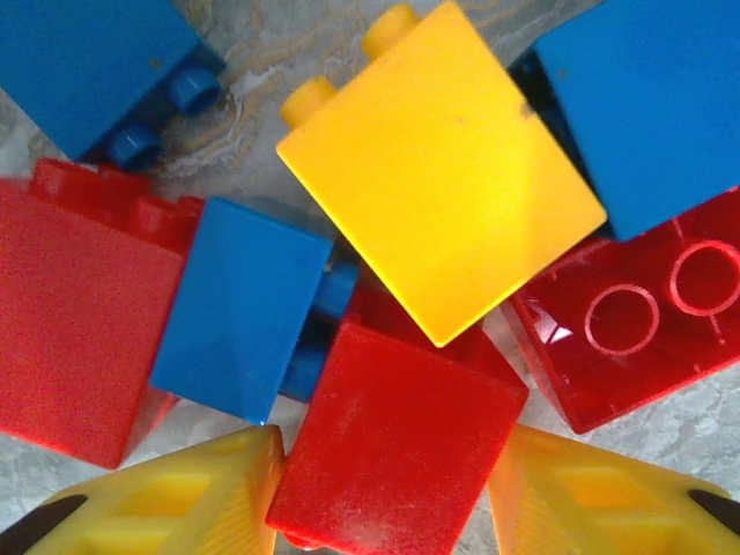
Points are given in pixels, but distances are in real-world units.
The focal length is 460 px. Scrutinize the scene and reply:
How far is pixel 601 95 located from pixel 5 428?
0.339ft

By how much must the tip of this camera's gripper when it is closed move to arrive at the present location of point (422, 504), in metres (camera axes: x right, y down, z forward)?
(0.006, 0.003, -0.018)

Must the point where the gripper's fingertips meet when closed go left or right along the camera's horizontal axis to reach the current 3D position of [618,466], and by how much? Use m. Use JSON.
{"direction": "right", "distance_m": 0.036}

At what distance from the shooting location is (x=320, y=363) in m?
0.077

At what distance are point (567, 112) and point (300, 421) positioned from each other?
0.083 meters

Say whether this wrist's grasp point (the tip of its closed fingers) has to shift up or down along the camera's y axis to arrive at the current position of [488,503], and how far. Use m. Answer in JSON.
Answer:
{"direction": "down", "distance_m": 0.020}

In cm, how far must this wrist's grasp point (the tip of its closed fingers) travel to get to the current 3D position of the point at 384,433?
2.2

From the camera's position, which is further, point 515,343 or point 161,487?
point 515,343

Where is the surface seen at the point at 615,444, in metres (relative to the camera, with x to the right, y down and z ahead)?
(0.057, 0.040, 0.107)

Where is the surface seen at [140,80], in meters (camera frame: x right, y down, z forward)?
(-0.040, -0.034, 0.077)

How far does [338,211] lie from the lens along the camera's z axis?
65mm

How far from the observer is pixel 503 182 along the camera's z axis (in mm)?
64

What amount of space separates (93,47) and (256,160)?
0.033 meters

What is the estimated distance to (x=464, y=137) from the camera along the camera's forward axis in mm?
63

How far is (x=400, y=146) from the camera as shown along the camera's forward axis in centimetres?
6.3

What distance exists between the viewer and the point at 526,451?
0.075m

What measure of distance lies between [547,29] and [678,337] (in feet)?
0.219

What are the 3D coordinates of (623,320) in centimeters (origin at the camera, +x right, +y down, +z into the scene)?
(4.7, 0.8, 8.5)

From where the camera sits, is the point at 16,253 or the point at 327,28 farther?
the point at 327,28

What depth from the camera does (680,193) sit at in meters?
0.066

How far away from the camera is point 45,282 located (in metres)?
0.069

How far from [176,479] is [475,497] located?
4.8 cm

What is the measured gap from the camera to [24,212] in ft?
0.221

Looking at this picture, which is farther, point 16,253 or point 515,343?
point 515,343
